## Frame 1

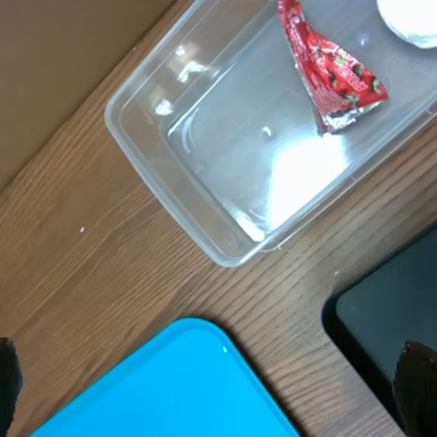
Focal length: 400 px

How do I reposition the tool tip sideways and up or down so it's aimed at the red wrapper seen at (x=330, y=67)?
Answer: Right 11.2 centimetres; up 4.7 centimetres
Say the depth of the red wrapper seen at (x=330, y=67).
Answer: 35.8 centimetres
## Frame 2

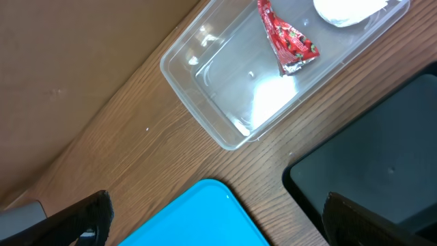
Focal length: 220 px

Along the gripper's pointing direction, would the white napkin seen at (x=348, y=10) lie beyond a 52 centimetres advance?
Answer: No
